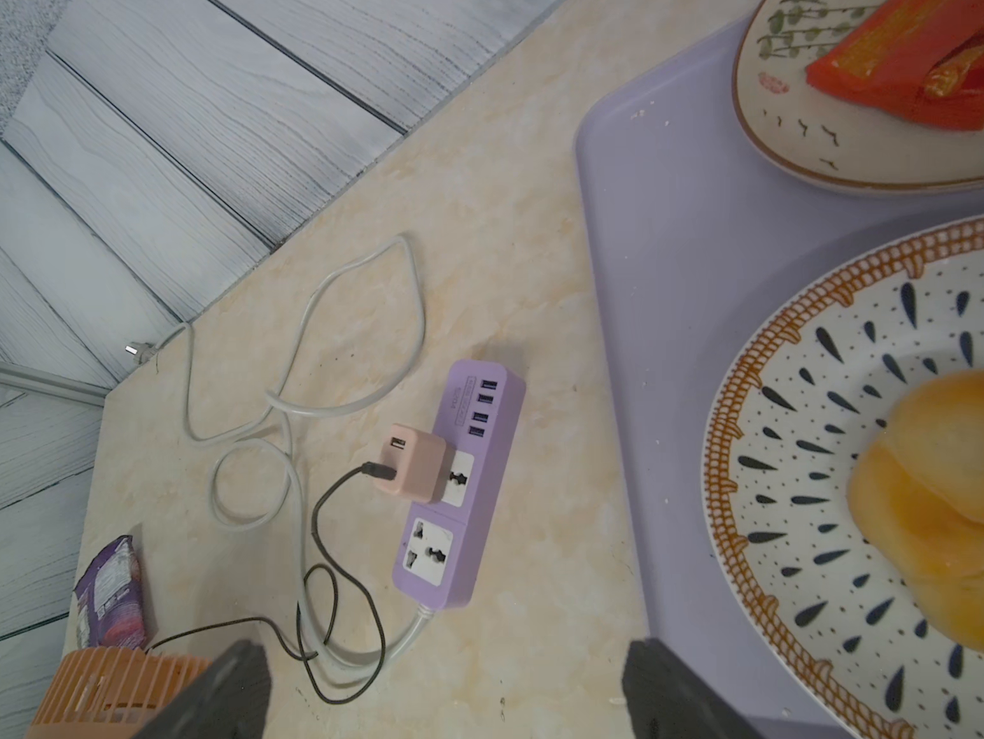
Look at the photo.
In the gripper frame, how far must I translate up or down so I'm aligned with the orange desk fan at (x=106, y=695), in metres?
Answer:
0.230 metres down
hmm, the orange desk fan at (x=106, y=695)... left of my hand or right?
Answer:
left
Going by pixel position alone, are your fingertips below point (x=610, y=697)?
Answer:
no
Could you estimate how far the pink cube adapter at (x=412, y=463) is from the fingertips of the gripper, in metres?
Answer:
about 0.186 metres
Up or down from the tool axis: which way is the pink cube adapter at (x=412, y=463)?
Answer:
down
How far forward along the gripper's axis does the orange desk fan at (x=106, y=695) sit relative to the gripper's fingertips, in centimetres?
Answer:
about 12.0 centimetres
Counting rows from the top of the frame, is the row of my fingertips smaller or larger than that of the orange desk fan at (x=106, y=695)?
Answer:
smaller
